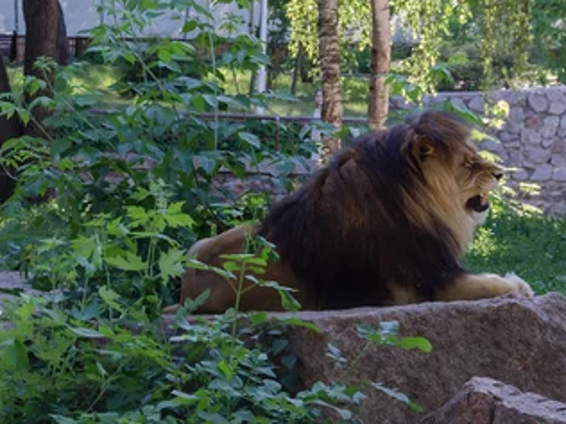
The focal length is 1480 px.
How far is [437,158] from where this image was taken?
20.0 ft

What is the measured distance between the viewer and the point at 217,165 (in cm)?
682

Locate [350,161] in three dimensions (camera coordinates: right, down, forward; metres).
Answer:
(0.28, -0.21, 6.19)

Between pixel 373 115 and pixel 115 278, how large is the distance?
10245 mm

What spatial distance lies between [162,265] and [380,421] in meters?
0.95

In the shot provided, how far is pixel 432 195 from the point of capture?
6.05 m

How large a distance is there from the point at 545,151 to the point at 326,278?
60.4ft

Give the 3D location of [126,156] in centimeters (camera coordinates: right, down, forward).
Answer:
(-77, -27, 726)

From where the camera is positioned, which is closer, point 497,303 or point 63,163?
point 497,303

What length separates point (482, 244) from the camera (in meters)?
14.6

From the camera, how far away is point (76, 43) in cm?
3811

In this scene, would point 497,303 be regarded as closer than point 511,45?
Yes

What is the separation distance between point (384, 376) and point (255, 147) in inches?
77.1

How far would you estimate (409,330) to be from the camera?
17.5ft

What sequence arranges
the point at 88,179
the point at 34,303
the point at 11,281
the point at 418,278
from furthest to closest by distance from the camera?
the point at 11,281, the point at 88,179, the point at 418,278, the point at 34,303

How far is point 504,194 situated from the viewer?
2042 cm

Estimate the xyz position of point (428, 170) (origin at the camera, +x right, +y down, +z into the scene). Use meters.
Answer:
(0.60, -0.17, 6.07)

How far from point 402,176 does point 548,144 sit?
18.3 m

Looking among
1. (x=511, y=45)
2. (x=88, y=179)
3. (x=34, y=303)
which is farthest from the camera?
(x=511, y=45)

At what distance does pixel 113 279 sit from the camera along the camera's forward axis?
6190 millimetres

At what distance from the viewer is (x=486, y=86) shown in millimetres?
17337

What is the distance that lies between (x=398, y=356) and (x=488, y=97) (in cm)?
1627
